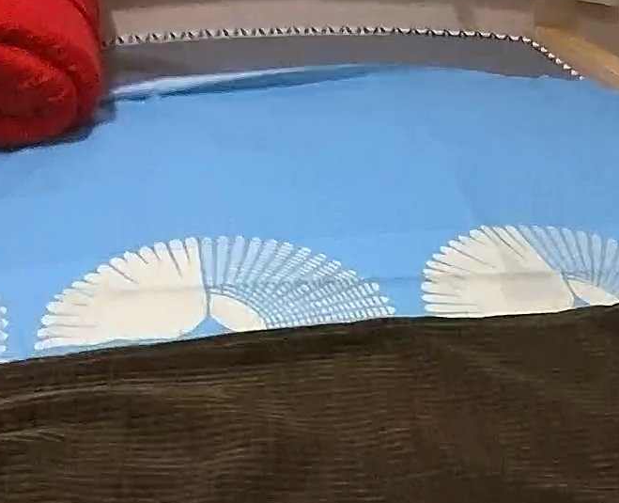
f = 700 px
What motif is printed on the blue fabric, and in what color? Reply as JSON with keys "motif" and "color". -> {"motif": "fan shapes", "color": "white"}
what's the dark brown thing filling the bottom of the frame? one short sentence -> It's a piece of dark brown fabric, possibly a blanket or cover.
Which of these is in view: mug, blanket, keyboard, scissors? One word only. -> Blanket
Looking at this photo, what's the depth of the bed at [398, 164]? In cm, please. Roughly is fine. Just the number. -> 81
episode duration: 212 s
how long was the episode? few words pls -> 212 seconds
